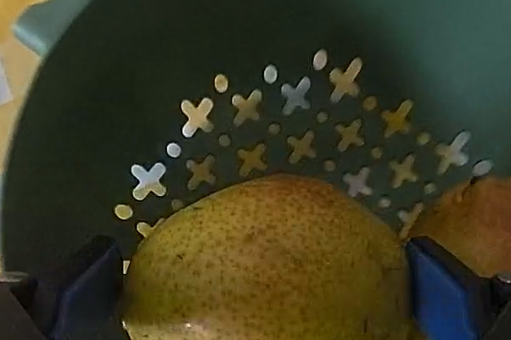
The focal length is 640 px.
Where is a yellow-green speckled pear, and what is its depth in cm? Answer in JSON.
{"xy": [266, 303], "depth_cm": 12.3}
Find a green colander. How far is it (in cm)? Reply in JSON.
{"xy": [371, 54], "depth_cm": 25.3}
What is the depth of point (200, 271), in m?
0.128
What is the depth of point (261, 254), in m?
0.127
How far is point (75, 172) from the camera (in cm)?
18.4
